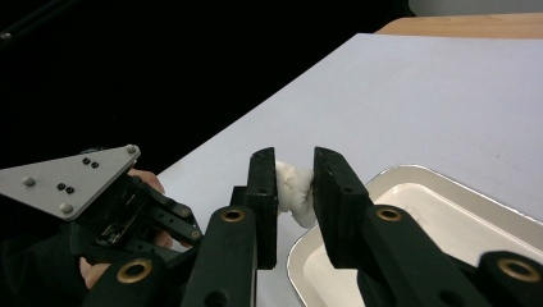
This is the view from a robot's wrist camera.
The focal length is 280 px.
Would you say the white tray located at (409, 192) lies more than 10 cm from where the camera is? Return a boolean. True
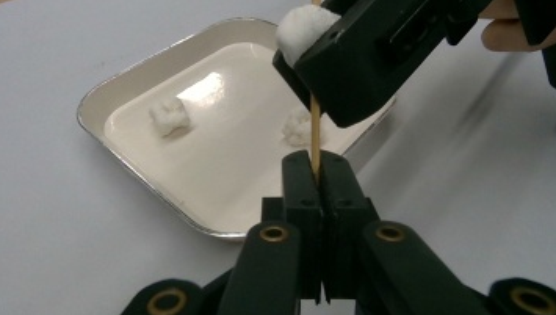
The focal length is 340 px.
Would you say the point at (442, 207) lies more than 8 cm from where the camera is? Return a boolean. True
